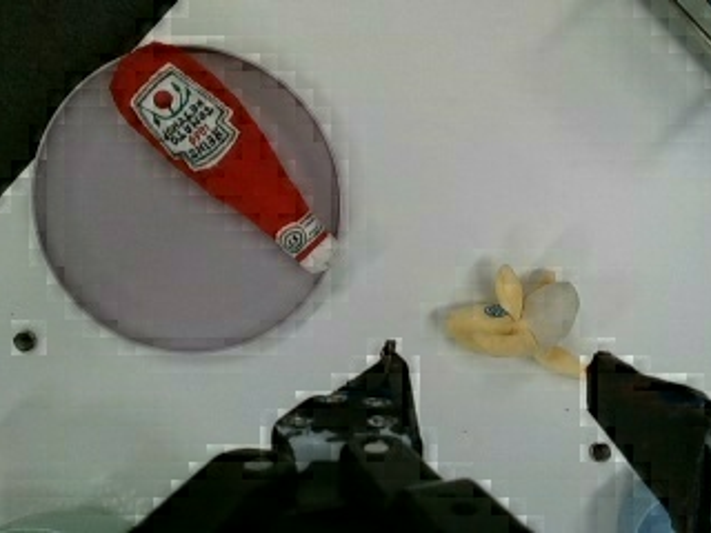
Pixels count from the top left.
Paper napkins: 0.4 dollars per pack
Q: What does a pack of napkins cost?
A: 0.4 dollars
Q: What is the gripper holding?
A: The gripper is open and isn't holding anything.
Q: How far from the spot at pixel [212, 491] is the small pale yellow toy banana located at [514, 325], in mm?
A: The estimated distance from the spot at pixel [212, 491] to the small pale yellow toy banana located at [514, 325] is 470 millimetres.
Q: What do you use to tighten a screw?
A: A screwdriver
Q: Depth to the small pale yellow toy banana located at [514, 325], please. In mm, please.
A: The camera is separated from the small pale yellow toy banana located at [514, 325] by 546 millimetres.
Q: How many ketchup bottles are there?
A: There is one red ketchup bottle.
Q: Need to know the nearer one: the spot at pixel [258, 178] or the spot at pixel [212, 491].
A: Of the two, the spot at pixel [258, 178] and the spot at pixel [212, 491], the one nearest the camera is the spot at pixel [212, 491].
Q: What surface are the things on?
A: They are on a plain white tabletop.
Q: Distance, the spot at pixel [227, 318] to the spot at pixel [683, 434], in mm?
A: As the crow flies, the spot at pixel [227, 318] to the spot at pixel [683, 434] is 438 millimetres.
